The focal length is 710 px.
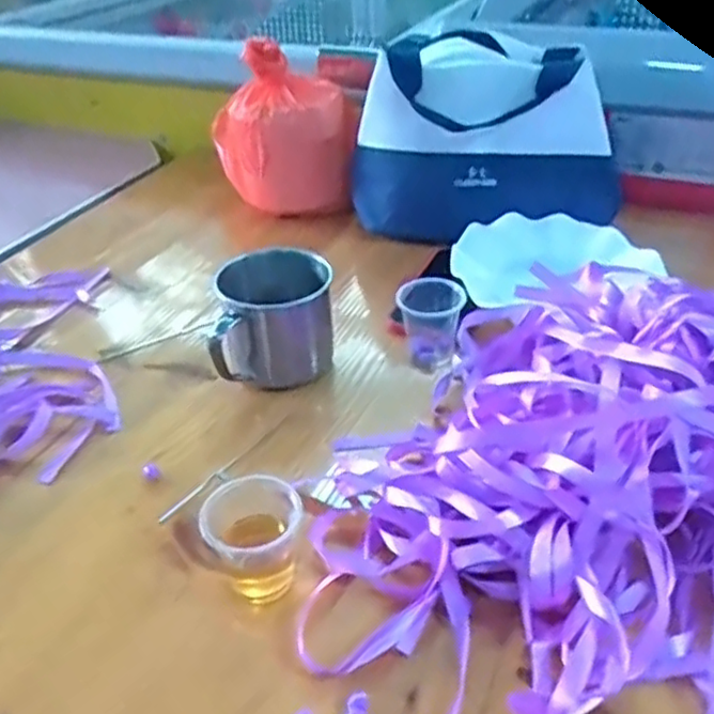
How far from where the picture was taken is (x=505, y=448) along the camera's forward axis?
1.366 feet

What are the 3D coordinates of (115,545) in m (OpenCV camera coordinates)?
(-0.141, 0.110, 0.417)

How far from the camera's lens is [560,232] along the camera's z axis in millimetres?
667

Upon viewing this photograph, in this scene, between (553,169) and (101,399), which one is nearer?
(101,399)

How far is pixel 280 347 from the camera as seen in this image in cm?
52.0

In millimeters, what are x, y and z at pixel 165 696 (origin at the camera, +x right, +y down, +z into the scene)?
(-92, 163, 342)

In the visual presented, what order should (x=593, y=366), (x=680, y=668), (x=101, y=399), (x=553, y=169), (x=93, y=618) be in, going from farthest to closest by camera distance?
1. (x=553, y=169)
2. (x=101, y=399)
3. (x=593, y=366)
4. (x=93, y=618)
5. (x=680, y=668)

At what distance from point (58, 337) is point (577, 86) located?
20.44 inches

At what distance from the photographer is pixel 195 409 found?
51.4 centimetres

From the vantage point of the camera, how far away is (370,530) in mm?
410

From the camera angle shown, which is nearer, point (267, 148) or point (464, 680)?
point (464, 680)

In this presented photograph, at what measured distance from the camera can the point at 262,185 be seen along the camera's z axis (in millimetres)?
749

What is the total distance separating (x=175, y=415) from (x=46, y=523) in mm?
114

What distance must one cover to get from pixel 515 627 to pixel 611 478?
0.09 metres

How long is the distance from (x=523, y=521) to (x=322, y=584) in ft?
0.37

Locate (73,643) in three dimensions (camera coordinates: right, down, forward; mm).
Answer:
(-147, 148, 368)

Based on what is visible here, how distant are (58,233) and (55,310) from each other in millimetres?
174

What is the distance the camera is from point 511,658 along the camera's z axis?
1.150 ft

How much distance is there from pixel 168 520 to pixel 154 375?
15.1cm

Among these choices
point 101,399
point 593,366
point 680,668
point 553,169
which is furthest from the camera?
point 553,169

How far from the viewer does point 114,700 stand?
0.34 meters

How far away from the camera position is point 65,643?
367 mm

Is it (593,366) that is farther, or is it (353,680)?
(593,366)
